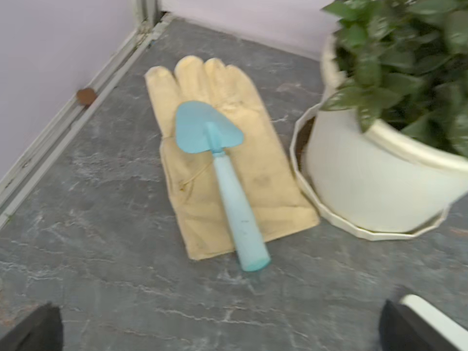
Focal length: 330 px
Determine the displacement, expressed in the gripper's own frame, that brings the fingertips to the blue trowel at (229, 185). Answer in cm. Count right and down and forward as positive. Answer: 1.4, 8.9, 19.7
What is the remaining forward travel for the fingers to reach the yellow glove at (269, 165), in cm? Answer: 24.1
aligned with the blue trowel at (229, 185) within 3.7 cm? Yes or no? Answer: No
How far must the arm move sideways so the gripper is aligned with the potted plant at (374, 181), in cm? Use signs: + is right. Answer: 12.3
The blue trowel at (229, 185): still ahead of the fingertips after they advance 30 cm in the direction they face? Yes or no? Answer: No
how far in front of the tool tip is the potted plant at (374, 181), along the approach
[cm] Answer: 14.9
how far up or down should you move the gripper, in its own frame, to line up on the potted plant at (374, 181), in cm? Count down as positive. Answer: 5.2
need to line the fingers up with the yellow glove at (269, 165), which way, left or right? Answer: right
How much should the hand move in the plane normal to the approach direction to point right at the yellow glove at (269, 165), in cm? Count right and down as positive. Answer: 5.9, 9.4
